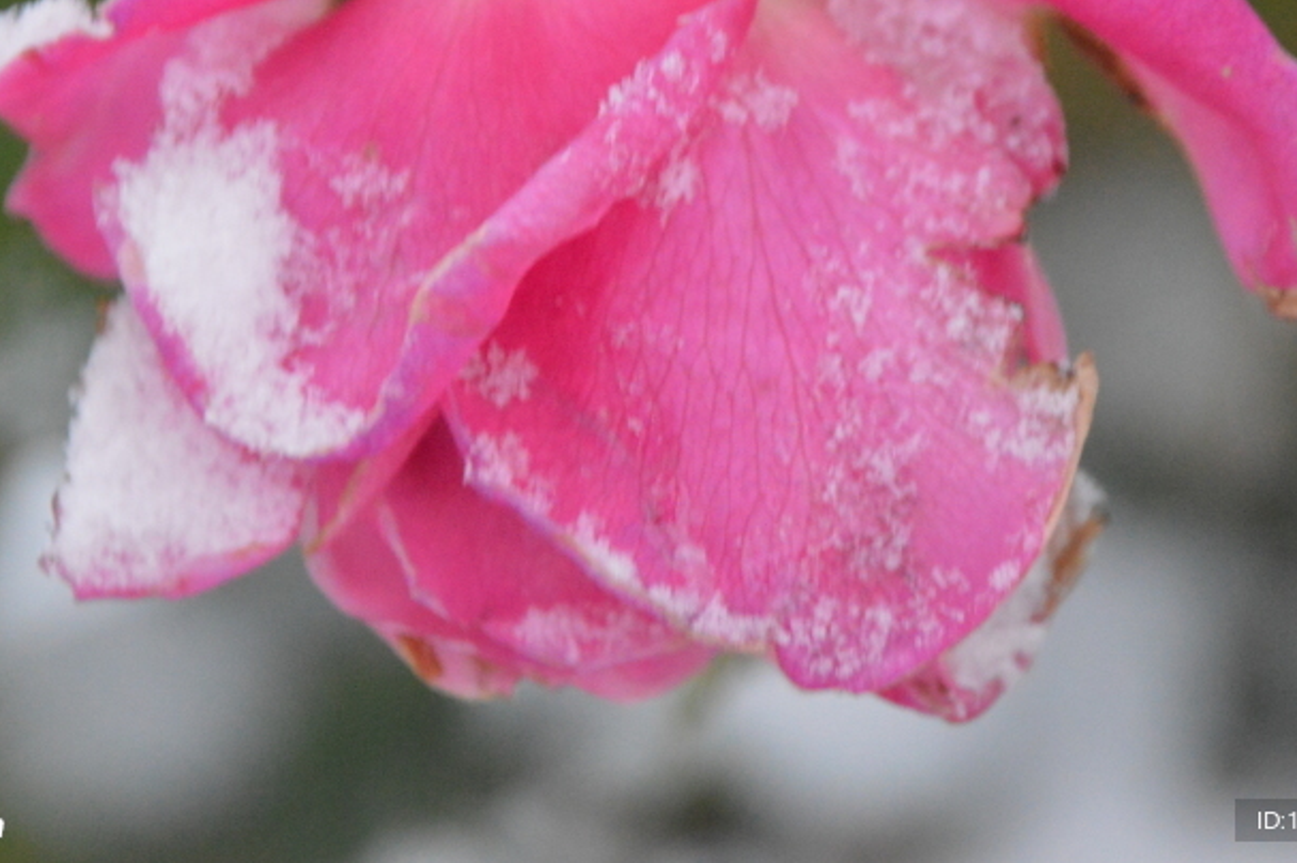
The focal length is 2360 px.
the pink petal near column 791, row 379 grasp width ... 3.3 centimetres
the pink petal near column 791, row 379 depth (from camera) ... 12.3 centimetres
